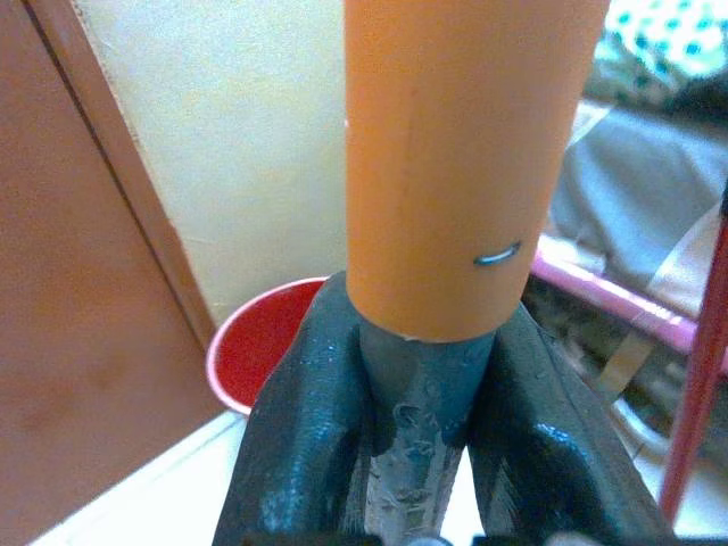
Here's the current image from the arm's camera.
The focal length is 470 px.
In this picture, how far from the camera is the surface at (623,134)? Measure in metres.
Approx. 0.603m
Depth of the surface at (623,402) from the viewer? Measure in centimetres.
Approx. 76.0cm
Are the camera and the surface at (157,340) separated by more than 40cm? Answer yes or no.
Yes
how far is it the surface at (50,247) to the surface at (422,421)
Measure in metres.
Approx. 0.645m
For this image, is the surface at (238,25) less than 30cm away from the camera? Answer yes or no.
No
